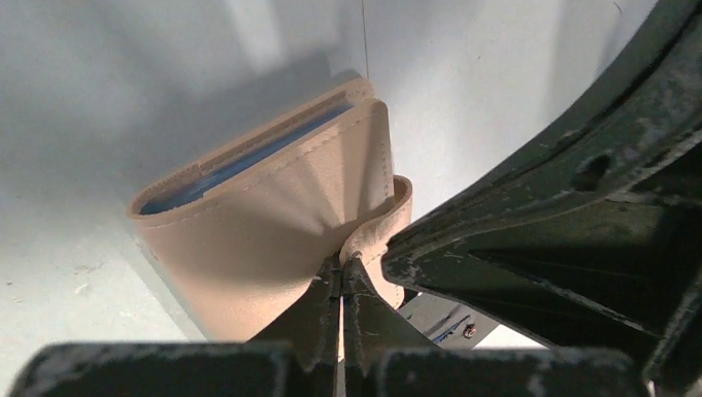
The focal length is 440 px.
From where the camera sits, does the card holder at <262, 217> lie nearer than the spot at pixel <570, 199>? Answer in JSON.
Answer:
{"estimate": false}
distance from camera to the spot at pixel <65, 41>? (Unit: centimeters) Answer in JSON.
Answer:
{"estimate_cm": 8.8}
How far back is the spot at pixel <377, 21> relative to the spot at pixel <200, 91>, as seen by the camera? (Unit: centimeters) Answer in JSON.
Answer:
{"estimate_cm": 2.3}
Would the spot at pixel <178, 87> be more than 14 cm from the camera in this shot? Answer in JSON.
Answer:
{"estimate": false}
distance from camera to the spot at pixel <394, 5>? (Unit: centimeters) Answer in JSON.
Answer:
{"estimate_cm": 13.3}
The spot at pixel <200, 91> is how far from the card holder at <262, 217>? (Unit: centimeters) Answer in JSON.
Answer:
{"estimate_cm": 3.6}
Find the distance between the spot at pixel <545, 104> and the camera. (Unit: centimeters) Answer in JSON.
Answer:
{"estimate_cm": 21.9}
